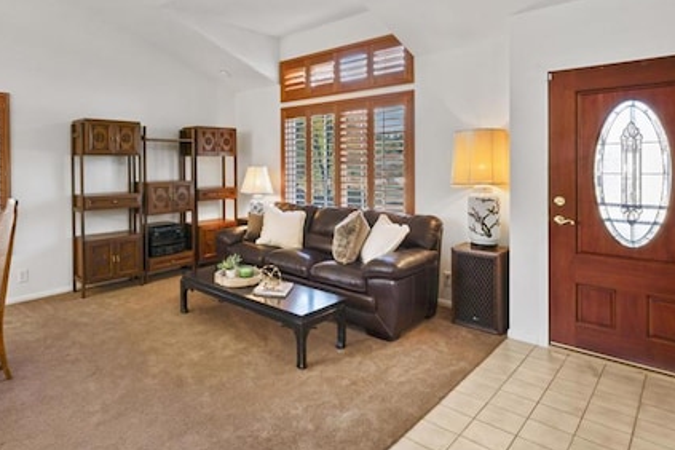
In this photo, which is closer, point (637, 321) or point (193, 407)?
point (193, 407)

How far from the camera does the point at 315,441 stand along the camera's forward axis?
2.33 meters

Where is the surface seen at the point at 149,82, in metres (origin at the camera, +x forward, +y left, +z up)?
(5.07, 2.35, 1.78)

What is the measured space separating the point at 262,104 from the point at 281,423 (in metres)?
4.50

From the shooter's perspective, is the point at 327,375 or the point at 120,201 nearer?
the point at 327,375

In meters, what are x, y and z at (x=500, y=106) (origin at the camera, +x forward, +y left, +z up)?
(4.17, -1.43, 1.09)

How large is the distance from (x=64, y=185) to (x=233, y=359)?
116 inches

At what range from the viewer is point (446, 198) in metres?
4.58

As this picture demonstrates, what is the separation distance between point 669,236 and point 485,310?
1.32m

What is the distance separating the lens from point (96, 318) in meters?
3.84

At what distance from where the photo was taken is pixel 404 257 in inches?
150

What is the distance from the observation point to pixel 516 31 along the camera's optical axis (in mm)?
3520

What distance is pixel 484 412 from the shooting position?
2.73 meters

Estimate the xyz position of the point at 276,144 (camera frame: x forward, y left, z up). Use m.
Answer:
(5.84, 0.84, 1.10)

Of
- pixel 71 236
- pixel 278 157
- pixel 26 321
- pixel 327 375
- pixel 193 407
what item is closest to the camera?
pixel 193 407

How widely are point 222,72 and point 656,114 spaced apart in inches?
177

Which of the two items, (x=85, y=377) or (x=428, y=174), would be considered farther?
(x=428, y=174)

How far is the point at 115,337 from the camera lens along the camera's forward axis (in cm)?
344

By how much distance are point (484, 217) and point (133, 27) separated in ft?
14.2

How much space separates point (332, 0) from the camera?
14.6ft

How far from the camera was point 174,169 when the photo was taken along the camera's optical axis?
5.53 m

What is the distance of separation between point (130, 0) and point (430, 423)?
4.57 metres

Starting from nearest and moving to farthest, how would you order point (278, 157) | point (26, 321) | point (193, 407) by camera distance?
point (193, 407)
point (26, 321)
point (278, 157)
